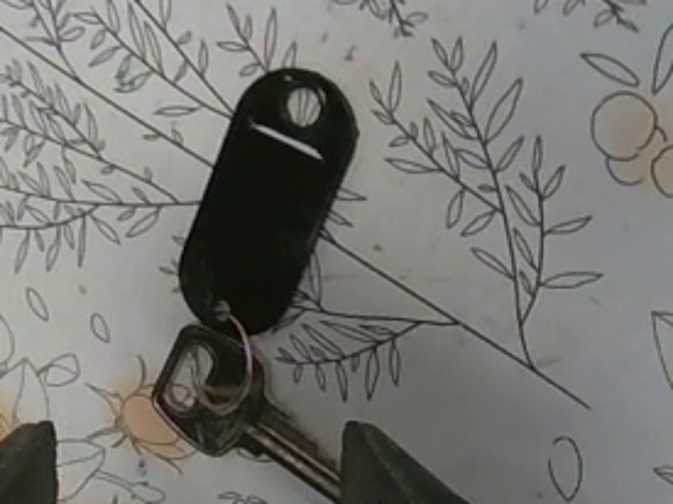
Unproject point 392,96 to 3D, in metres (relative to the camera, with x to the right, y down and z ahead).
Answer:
(0.008, -0.025, 0.158)

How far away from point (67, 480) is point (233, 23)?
0.330 ft

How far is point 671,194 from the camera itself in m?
0.15

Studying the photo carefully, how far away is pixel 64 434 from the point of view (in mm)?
194

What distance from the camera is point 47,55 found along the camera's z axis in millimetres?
179

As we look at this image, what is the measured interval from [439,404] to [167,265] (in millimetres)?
55

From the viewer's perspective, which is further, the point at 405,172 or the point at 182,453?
the point at 182,453

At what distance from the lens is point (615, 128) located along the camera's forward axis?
5.82 inches

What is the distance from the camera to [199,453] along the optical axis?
18.3 centimetres

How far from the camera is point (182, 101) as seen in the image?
0.560 ft

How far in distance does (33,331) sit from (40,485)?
0.233 feet

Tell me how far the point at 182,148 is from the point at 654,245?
0.08 m

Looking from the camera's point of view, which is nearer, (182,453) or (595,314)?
(595,314)

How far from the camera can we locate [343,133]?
160mm

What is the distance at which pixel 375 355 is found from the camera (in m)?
0.17

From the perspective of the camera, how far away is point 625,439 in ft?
0.51

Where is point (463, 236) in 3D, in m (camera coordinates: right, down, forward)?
(0.020, -0.002, 0.158)

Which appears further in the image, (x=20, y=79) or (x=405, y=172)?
(x=20, y=79)

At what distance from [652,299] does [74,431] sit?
0.372 ft

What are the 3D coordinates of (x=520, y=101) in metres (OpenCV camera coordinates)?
(0.027, -0.022, 0.152)

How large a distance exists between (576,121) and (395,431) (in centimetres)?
5.9
